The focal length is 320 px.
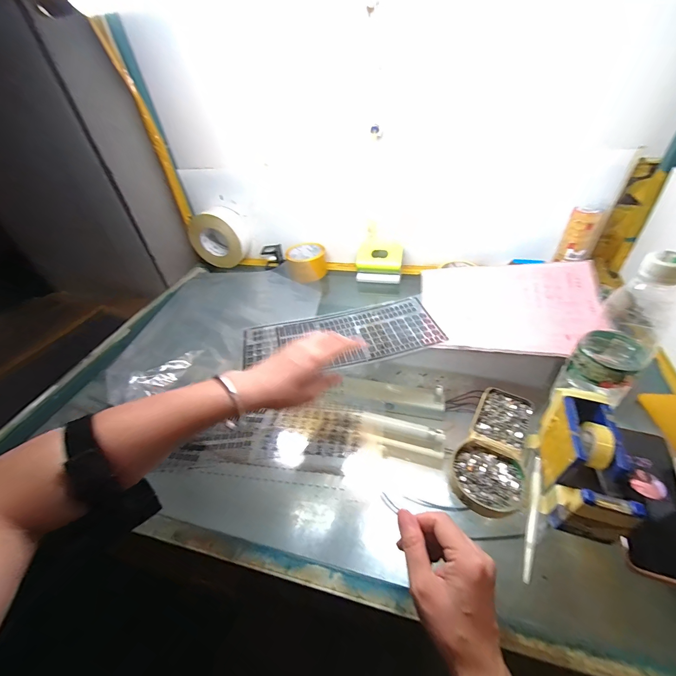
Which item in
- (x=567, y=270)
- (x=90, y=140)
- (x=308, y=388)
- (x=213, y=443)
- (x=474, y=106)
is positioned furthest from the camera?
(x=90, y=140)

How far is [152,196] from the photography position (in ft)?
3.364

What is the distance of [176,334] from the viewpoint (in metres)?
0.629

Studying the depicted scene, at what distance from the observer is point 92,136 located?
0.816 meters

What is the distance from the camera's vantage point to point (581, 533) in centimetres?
30.7

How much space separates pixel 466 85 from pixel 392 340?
574mm

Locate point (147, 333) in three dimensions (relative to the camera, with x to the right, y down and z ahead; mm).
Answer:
(-396, -9, 656)

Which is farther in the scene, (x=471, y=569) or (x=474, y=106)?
(x=474, y=106)

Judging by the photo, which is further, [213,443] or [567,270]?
[567,270]

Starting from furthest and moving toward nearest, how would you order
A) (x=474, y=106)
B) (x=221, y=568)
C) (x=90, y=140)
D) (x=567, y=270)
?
(x=90, y=140) > (x=474, y=106) > (x=567, y=270) > (x=221, y=568)

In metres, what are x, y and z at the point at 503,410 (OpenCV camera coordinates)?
(0.228, 0.099, 0.433)

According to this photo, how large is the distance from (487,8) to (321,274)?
59.5 cm

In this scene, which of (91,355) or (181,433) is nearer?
(181,433)

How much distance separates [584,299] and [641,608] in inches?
18.35

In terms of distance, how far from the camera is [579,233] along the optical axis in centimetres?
58.8

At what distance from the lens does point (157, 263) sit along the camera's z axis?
1158mm

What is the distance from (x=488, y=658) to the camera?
0.238 m

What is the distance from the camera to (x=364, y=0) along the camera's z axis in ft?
1.972

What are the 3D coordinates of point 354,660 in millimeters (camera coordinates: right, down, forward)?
(25, 508, 496)

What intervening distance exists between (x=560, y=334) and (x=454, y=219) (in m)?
0.434

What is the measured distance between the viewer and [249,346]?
0.587 m

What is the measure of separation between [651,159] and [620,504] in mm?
604

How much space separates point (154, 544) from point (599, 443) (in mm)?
603
